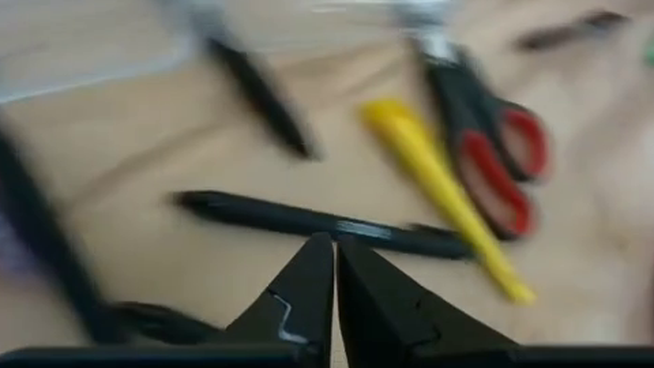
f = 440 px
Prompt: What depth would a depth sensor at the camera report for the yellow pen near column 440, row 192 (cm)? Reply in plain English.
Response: Somewhere near 23.9 cm.

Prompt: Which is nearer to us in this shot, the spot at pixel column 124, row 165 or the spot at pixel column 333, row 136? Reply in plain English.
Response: Should be the spot at pixel column 124, row 165.

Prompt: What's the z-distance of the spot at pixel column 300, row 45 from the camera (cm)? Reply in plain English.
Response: 21.1 cm, roughly.

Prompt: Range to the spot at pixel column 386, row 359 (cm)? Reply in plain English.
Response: 6.8 cm or so.

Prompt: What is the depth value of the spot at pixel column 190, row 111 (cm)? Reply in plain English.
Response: It's roughly 17.3 cm from the lens.

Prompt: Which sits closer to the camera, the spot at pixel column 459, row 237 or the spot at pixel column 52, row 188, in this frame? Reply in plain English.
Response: The closer one is the spot at pixel column 52, row 188.

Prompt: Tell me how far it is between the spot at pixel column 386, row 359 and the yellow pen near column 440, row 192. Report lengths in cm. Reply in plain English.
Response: Roughly 18.0 cm.

